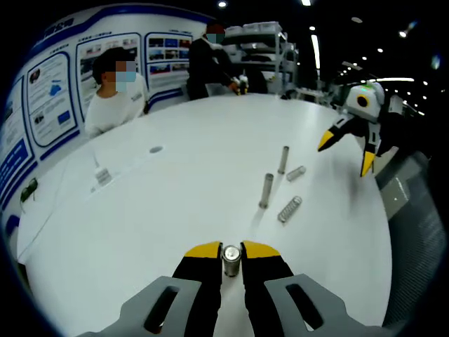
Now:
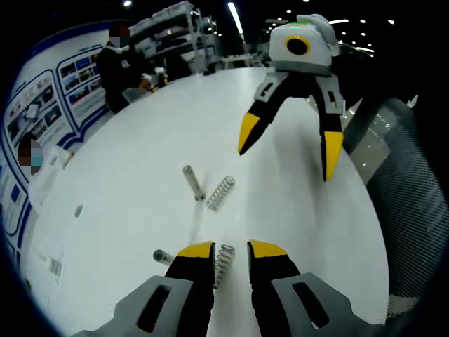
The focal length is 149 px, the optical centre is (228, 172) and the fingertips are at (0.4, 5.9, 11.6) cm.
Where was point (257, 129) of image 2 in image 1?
[330, 141]
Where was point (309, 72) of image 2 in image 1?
[365, 118]
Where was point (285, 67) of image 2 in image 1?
[353, 112]
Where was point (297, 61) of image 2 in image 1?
[360, 110]
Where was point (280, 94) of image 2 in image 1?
[346, 127]
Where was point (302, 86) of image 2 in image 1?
[358, 125]
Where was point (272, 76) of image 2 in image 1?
[345, 115]
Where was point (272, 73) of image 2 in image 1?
[345, 113]
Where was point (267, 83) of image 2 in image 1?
[341, 118]
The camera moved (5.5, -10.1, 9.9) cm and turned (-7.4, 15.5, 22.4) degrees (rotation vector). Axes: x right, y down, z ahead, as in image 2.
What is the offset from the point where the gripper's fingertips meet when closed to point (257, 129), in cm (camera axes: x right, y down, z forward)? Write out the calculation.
Match in image 1: (330, 141)
Lens distortion: too large to triangulate
Estimated depth ≈ 15.9 cm
Right of the camera ≈ 3.3 cm
Down from the camera ≈ -4.8 cm
From the fingertips = (right, down, depth) − fingertips = (3.3, -4.8, 15.9) − (0.4, 5.9, 11.6) = (2.9, -10.7, 4.3) cm
Would the fingertips close on that exact spot? no
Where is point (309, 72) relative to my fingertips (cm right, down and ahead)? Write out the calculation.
Match in image 1: (365, 118)
Lens distortion: too large to triangulate
Estimated depth ≈ 13.2 cm
Right of the camera ≈ 9.9 cm
Down from the camera ≈ -12.2 cm
From the fingertips = (right, down, depth) − fingertips = (9.9, -12.2, 13.2) − (0.4, 5.9, 11.6) = (9.5, -18.1, 1.6) cm
Would the fingertips close on that exact spot? no
